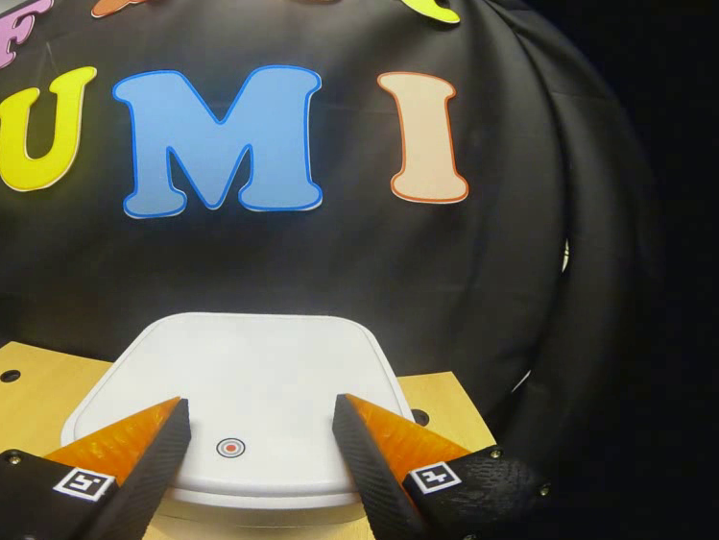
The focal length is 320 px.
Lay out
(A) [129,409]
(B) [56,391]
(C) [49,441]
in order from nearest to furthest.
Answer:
(A) [129,409], (C) [49,441], (B) [56,391]

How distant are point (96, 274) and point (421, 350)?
65.5 cm

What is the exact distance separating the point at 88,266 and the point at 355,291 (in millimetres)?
483

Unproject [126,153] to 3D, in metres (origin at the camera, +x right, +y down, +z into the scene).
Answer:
(-0.349, -0.222, 0.350)

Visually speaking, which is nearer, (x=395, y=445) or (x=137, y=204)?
(x=395, y=445)

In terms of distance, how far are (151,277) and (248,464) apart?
0.436 metres

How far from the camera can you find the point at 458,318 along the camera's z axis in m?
0.617

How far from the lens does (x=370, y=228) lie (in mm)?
504

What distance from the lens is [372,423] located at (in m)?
0.129

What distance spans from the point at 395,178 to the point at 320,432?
443 mm

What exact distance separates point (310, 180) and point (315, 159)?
39 mm

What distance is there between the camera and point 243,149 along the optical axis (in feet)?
1.330

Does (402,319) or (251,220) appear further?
(402,319)

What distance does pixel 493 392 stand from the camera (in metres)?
0.726

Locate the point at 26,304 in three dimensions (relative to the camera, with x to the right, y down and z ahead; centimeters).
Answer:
(-66.8, 8.0, 34.6)

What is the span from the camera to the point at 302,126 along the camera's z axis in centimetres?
42.1

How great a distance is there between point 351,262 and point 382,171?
0.584 feet

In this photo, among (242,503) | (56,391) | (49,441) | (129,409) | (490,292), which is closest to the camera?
(242,503)

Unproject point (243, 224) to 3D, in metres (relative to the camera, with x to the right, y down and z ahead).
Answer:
(-0.175, -0.081, 0.442)

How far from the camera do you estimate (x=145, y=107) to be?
332 millimetres

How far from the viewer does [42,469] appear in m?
0.033

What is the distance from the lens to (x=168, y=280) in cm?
43.3

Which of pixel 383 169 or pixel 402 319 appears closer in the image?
pixel 383 169
